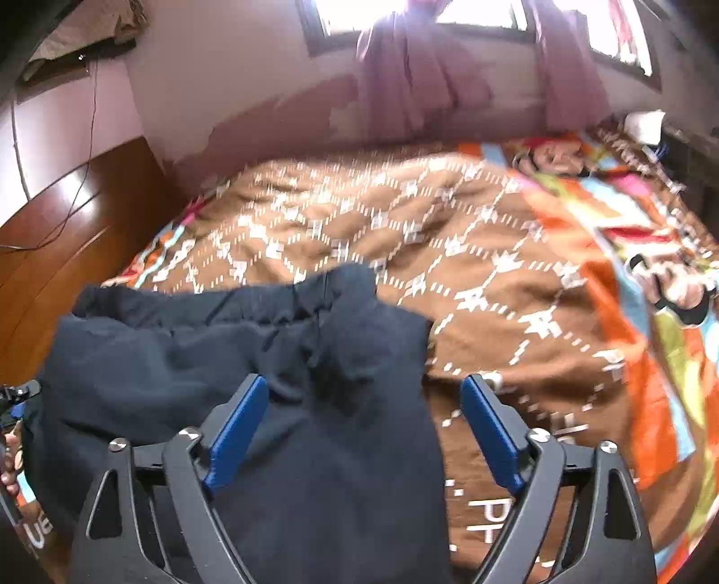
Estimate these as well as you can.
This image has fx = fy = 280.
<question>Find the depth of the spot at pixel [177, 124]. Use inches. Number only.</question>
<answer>34.9</answer>
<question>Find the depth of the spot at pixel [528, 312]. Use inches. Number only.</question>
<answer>8.5</answer>
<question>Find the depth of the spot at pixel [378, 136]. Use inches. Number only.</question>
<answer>35.5</answer>
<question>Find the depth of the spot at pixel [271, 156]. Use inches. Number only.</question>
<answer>40.6</answer>
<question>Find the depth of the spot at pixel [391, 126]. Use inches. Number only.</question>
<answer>33.7</answer>
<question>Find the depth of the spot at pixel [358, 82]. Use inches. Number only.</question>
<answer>30.5</answer>
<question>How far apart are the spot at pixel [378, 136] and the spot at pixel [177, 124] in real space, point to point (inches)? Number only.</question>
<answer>37.5</answer>
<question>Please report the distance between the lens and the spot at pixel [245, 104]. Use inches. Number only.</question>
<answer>34.2</answer>
